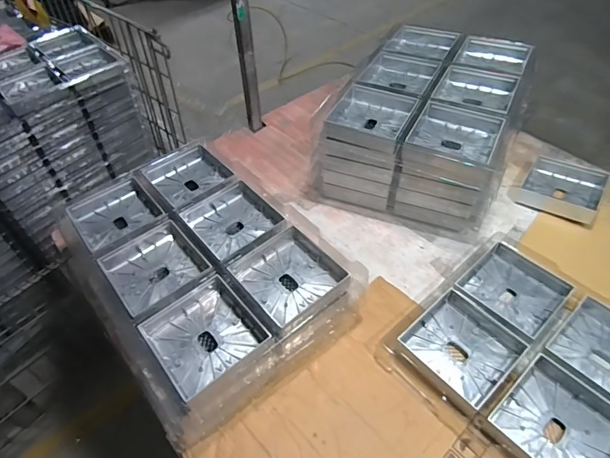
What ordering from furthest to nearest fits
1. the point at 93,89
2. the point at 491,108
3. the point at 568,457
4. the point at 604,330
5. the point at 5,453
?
1. the point at 5,453
2. the point at 93,89
3. the point at 491,108
4. the point at 604,330
5. the point at 568,457

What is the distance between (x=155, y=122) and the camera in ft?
4.194

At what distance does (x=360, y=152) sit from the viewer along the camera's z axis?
0.757 m

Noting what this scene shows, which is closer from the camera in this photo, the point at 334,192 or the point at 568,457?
the point at 568,457

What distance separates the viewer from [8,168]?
3.254 ft

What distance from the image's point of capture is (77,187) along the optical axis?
1.182 meters

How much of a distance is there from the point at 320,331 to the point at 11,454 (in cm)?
121.6

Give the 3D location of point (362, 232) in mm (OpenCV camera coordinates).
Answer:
(113, 8, 820)

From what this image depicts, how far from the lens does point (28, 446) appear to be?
1.207 metres

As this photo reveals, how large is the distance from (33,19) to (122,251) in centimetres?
133.7

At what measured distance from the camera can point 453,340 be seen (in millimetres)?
649

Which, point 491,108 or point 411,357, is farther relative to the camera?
point 491,108

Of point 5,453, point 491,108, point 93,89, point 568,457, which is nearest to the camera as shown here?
point 568,457

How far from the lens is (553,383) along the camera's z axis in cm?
59.9

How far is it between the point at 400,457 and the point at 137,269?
18.74 inches

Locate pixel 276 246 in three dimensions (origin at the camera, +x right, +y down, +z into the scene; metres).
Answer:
(-0.048, 0.029, 0.679)

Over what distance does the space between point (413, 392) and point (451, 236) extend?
1.112 ft

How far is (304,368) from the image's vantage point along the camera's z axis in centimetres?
62.9

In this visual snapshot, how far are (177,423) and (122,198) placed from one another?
0.449 m

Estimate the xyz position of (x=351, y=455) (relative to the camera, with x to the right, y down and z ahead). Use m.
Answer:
(0.061, 0.301, 0.548)

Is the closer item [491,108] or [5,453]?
[491,108]

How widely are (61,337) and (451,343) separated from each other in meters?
1.118

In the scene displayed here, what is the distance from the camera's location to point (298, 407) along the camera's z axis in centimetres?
58.4
